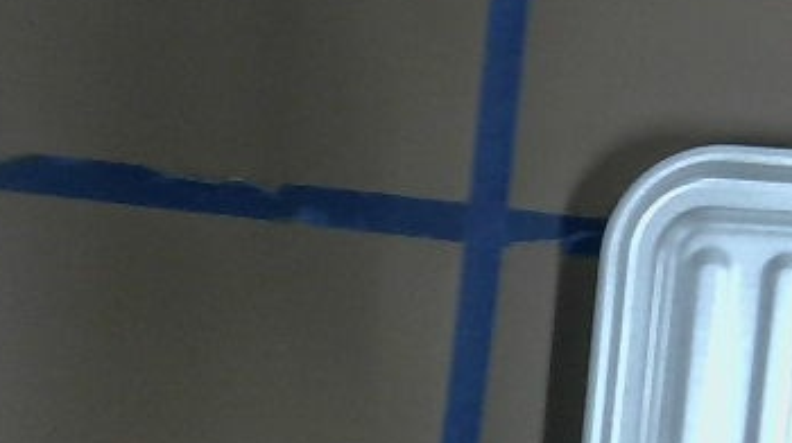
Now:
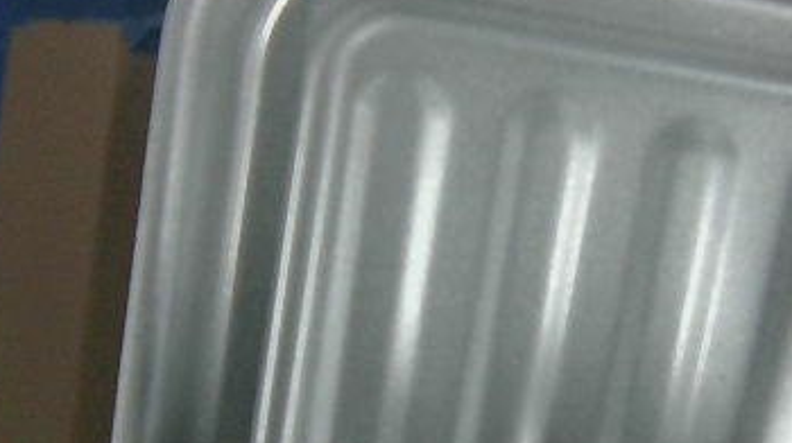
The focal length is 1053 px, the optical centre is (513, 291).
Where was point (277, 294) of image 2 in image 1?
[651, 374]
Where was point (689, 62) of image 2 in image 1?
out of view
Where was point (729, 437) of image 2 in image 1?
out of view
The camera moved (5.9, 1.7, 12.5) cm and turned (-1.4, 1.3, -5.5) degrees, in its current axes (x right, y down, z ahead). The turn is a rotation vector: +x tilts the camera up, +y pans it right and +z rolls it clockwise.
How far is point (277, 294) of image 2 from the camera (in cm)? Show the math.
In image 1: (651, 374)
Lens distortion: small
Corrected for the turn = (651, 374) rotated by (1.4, -1.3, 5.5) degrees = (619, 360)
Shift in x = 619 − 277 = 342 px
Pixels from centre = 619 − 513 = 106 px
Depth = (focal length × move right − pixels from centre × move ahead) / shift = (1053 × 5.9 − 106 × 12.5) / 342 = (6212.7 − 1325) / 342 = 4887.7 / 342 = 14.3 cm
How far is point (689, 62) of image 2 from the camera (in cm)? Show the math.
In image 1: out of view, so can't triangulate
Estimated depth ≈ 14.2 cm
